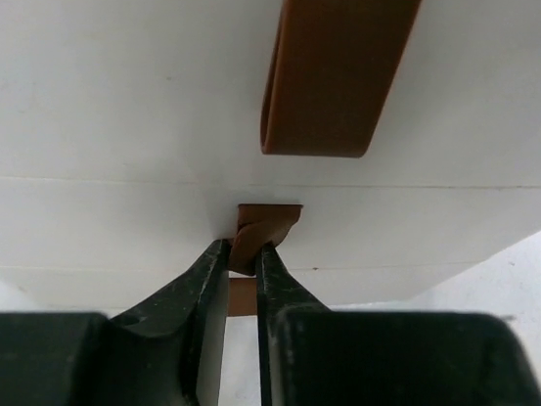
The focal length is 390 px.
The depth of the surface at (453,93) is 8.2 centimetres.
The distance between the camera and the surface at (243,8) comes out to 6.1 centimetres.
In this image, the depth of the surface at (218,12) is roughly 6.1 centimetres.
